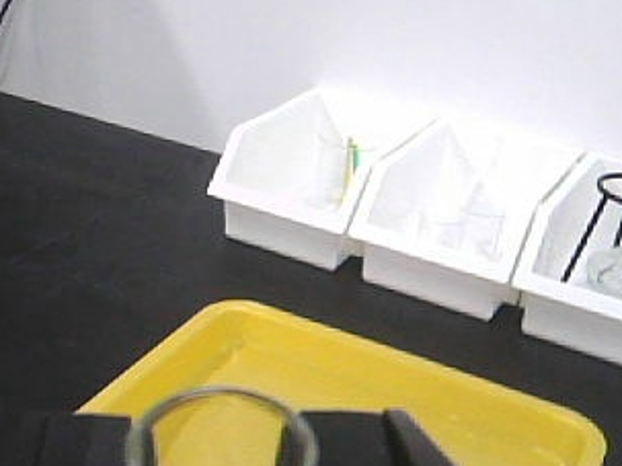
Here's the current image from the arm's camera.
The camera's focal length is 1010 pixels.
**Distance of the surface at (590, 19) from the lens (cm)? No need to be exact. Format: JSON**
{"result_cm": 104}

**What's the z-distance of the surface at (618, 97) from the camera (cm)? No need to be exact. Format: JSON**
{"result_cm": 106}

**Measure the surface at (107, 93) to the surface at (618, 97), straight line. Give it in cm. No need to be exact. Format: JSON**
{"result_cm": 64}

